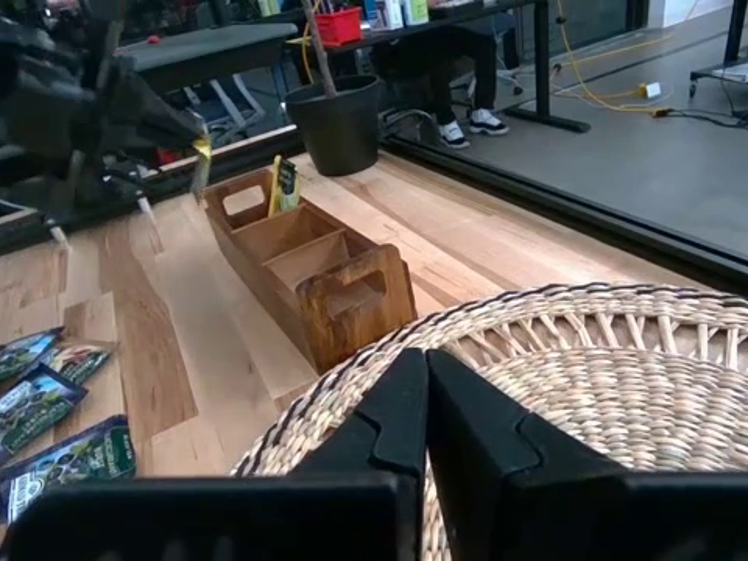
For the gripper to line up with the round wicker tray at x=697, y=379, what vertical move in the gripper's frame is needed in meters? Down by 0.083 m.
How should I move, left or right, to get my gripper in line with the narrow wooden box at x=328, y=279? Left.
Where's the round wicker tray at x=697, y=379 relative to the claw, left or right? Right.
After a 0.09 m push forward along its pointing axis, is the end effector still shy of the round wicker tray at x=697, y=379? Yes.
What's the camera's distance to the narrow wooden box at x=328, y=279 in meters? 0.313 m.
